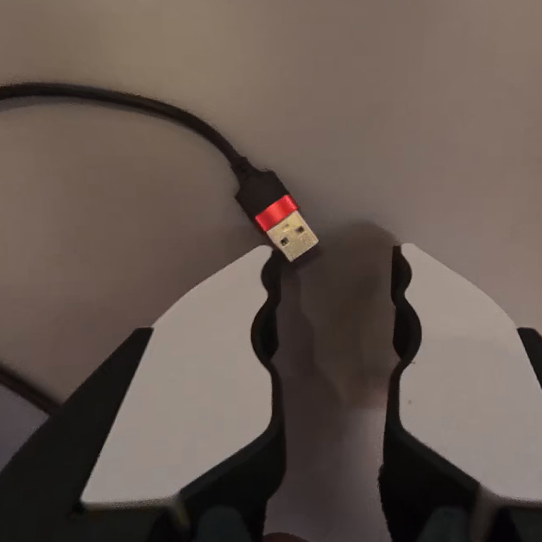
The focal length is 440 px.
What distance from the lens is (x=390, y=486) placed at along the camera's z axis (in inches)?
2.93

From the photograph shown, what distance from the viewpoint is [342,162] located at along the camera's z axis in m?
0.146

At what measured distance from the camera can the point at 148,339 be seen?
9.5cm

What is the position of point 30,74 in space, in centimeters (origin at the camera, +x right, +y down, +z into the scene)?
(-7.1, -5.9, 14.9)

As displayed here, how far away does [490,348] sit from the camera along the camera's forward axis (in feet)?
0.266

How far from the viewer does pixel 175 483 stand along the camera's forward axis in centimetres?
6.6

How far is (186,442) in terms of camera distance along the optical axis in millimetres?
72

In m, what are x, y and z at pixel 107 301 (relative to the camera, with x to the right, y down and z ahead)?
(-0.051, 0.010, 0.154)

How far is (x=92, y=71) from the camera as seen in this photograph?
147mm

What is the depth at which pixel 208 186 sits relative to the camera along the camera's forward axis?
5.86 inches

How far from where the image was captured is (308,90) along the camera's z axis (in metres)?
0.144

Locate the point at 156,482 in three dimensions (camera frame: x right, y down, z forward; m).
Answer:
(-0.016, 0.031, 0.066)
